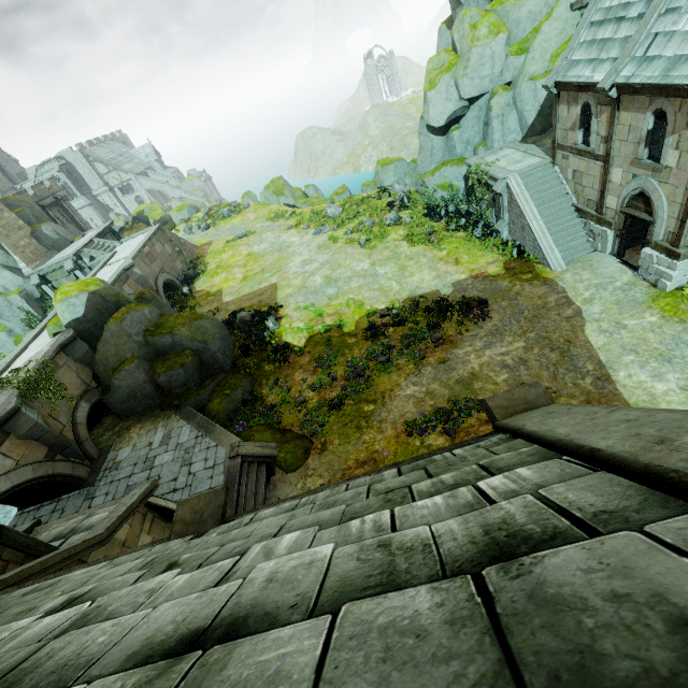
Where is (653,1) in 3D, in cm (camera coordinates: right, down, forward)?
(1137, -1260, 1266)

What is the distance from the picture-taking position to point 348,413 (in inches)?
630

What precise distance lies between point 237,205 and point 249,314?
2919cm

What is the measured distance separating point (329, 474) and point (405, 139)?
6200cm

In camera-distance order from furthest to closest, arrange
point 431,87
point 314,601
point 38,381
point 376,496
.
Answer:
point 431,87, point 38,381, point 376,496, point 314,601

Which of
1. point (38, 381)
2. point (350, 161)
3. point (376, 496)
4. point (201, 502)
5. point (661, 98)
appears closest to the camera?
point (376, 496)

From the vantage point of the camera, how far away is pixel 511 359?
49.7 ft

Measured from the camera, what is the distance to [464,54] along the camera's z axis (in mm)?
21891

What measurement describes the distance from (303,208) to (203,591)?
39.6m

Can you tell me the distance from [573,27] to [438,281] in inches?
649

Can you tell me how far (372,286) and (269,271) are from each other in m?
9.85

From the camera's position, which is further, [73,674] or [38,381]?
[38,381]

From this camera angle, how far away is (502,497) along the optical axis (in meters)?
2.39

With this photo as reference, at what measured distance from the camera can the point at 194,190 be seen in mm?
70500

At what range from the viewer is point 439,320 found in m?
18.3

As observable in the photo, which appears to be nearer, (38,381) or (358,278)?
(38,381)

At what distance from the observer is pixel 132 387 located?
18875mm

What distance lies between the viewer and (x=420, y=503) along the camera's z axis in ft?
9.34

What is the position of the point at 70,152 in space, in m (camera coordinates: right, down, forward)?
(-48.51, -34.03, 61.00)

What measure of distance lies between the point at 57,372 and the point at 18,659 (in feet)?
63.7

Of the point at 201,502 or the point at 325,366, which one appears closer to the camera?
the point at 201,502

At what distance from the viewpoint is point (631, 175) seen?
14.8 metres

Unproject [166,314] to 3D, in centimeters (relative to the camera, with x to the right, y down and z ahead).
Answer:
(-1056, -176, 2042)
